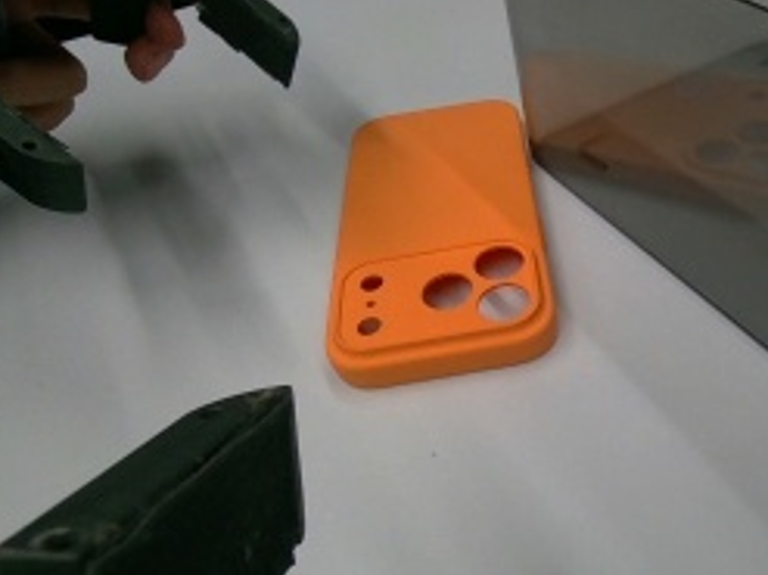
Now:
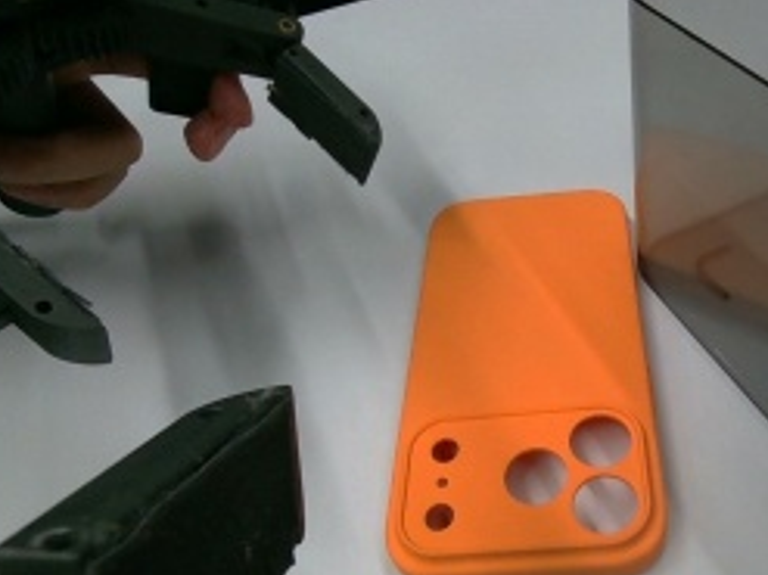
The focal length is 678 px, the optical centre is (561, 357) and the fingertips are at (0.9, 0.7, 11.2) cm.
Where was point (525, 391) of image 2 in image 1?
[435, 236]
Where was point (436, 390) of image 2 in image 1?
[362, 243]
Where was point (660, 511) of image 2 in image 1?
[549, 304]
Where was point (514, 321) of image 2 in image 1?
[425, 192]
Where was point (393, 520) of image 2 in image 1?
[331, 334]
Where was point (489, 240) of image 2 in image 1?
[401, 140]
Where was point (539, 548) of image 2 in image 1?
[451, 335]
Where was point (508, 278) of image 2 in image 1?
[417, 162]
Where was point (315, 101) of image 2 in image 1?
[239, 11]
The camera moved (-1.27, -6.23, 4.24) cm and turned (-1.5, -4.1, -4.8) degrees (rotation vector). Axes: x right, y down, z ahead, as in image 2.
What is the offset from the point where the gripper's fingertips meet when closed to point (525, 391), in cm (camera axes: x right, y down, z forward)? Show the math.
In image 1: (435, 236)
Lens distortion: small
Corrected for the turn = (435, 236) rotated by (1.5, 4.1, 4.8) degrees = (495, 211)
Parallax in y = 211 - 391 = -180 px
Pixels from centre = 211 - 357 = -146 px
Depth = (focal length * move down - pixels from centre * move ahead) / parallax = (678 * (-6.23) - (-146) * 4.24) / (-180) = (-4223.94 - (-619.04)) / (-180) = -3604.9 / (-180) = 20.0 cm
Right of the camera = (x - centre x) * depth / focal length = (525 - 561) * 20.0 / 678 = -1.1 cm
Down from the camera = (y - centre y) * depth / focal length = (391 - 357) * 20.0 / 678 = 1.0 cm
From the fingertips = (right, down, depth) - fingertips = (-1.1, 1.0, 20.0) - (0.9, 0.7, 11.2) = (-2.0, 0.3, 8.8) cm
Is that point where the fingertips would close? no
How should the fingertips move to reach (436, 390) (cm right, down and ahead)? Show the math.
In image 1: (362, 243)
Lens distortion: small
Corrected for the turn = (362, 243) rotated by (1.5, 4.1, 4.8) degrees = (424, 213)
Parallax in y = 213 - 390 = -177 px
Pixels from centre = 213 - 357 = -144 px
Depth = (focal length * move down - pixels from centre * move ahead) / parallax = (678 * (-6.23) - (-144) * 4.24) / (-177) = (-4223.94 - (-610.56)) / (-177) = -3613.38 / (-177) = 20.4 cm
Right of the camera = (x - centre x) * depth / focal length = (436 - 561) * 20.4 / 678 = -3.8 cm
Down from the camera = (y - centre y) * depth / focal length = (390 - 357) * 20.4 / 678 = 1.0 cm
From the fingertips = (right, down, depth) - fingertips = (-3.8, 1.0, 20.4) - (0.9, 0.7, 11.2) = (-4.7, 0.3, 9.2) cm
Is that point where the fingertips would close? no
